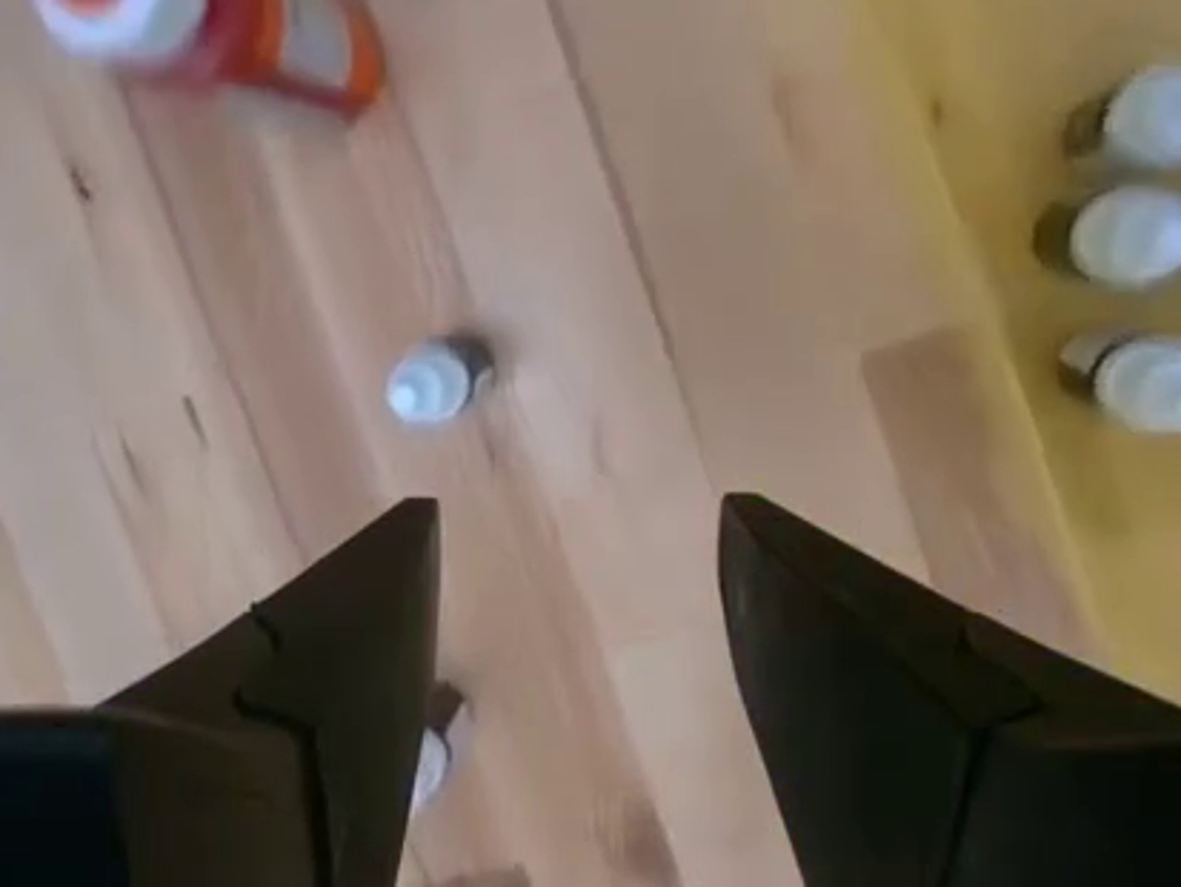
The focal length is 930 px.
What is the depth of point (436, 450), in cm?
25.7
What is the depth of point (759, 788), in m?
0.25
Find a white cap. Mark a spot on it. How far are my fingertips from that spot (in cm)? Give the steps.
Where the fingertips would meet: pixel (588, 543), depth ≈ 11.0 cm
White cap: pixel (1159, 387), depth ≈ 17.6 cm
Ahead = object depth − fingertip depth = 17.6 − 11.0 = 6.6 cm
Right of the fingertips ≈ 11.6 cm
Down from the fingertips ≈ -1.8 cm
Total distance = √(ahead² + right² + down²) = √(6.6² + 11.6² + (-1.8)²) = 13.5 cm
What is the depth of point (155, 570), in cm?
28.3
